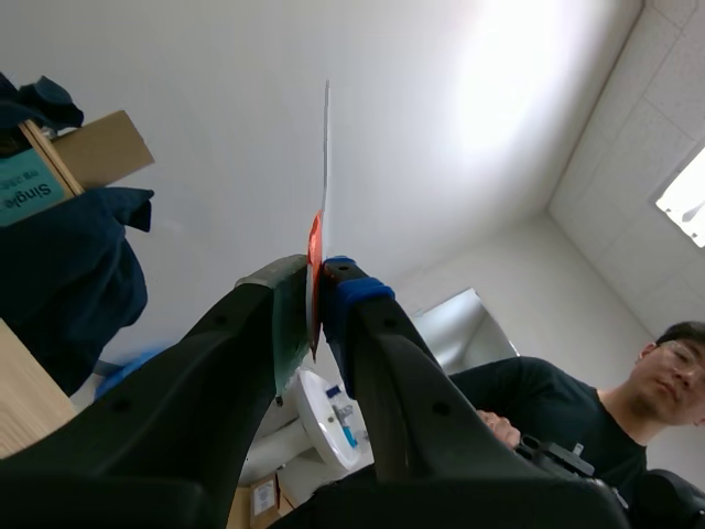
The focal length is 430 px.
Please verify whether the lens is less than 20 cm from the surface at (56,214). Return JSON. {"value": false}
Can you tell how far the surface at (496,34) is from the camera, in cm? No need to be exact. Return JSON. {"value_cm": 128}
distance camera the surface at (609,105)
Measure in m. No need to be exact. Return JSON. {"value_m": 1.68}
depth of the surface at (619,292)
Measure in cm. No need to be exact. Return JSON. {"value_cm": 227}
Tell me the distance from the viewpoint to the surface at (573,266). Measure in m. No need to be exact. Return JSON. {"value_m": 2.40}
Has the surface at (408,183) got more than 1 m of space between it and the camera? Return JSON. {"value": true}
